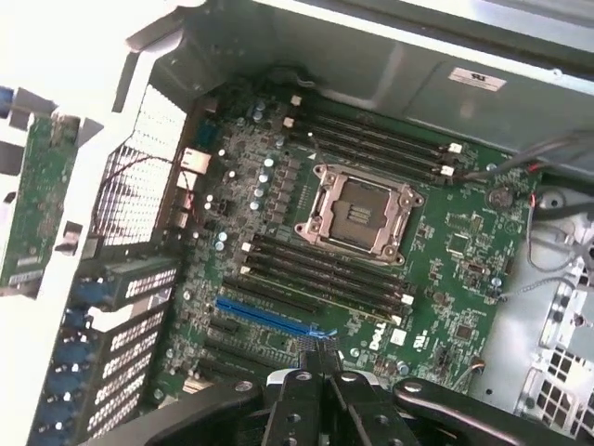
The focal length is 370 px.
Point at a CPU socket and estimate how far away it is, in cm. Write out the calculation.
Location: (359, 214)
Opposite edges: (348, 252), (370, 174)
Apparent span = √((370 - 348)² + (252 - 174)²) = 81 px
Actual span ≈ 7.3 cm
Distance = focal length · actual span / apparent span = 370 · 7.3 / 81 = 33.3 cm
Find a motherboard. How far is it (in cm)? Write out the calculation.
Location: (332, 223)
Opposite edges: (186, 240), (505, 283)
Apparent span = √((505 - 186)² + (283 - 240)²) = 322 px
Actual span ≈ 29.2 cm
Distance = focal length · actual span / apparent span = 370 · 29.2 / 322 = 33.6 cm
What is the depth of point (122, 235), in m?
0.27
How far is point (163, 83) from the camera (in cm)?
25.0
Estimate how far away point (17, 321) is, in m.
0.37
